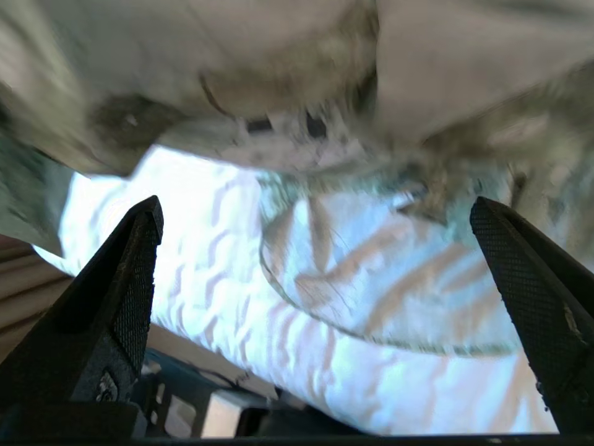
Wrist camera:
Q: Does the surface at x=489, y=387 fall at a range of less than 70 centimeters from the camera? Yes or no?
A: yes
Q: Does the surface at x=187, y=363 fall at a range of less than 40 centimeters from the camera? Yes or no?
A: no
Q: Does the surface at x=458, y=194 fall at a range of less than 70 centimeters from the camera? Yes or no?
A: yes
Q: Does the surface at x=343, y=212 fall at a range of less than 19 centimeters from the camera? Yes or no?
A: no
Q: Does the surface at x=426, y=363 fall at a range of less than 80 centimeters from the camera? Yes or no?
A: yes
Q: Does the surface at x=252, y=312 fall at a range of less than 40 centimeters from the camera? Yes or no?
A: no
